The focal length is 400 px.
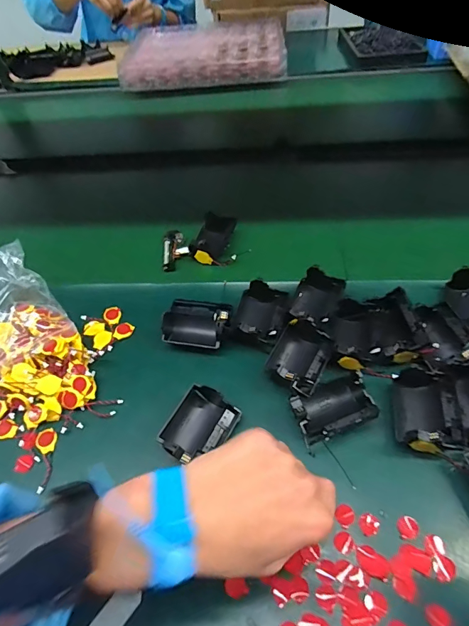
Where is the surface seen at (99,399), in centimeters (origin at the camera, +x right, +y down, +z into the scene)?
(-13.9, 8.9, 41.0)

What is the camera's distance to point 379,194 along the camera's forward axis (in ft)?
2.631

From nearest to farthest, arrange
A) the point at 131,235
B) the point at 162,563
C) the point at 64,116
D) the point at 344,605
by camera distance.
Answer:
the point at 162,563, the point at 344,605, the point at 131,235, the point at 64,116

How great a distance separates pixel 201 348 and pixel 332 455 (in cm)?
16.9

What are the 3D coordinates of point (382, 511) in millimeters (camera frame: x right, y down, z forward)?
(125, 167, 333)

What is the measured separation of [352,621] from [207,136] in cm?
127.5

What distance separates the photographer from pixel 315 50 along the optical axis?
111.5cm

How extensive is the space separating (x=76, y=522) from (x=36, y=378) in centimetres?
25.0

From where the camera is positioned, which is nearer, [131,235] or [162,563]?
[162,563]

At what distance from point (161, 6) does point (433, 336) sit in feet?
4.070

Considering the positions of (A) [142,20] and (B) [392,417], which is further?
(A) [142,20]

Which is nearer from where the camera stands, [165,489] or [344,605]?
[165,489]

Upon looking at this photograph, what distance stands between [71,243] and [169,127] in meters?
0.762

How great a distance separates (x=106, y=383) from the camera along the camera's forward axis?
0.422 m

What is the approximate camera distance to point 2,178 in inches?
27.46

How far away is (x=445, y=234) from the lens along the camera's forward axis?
1.481ft

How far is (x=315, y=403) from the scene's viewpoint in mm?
388

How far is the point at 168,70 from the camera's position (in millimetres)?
845

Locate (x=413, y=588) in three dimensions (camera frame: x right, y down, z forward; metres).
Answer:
(0.136, 0.208, 0.300)

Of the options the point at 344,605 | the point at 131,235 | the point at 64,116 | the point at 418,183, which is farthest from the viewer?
the point at 64,116

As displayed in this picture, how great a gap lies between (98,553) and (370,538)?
0.220 metres

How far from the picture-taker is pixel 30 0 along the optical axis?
39.81 inches

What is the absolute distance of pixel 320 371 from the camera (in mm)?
394
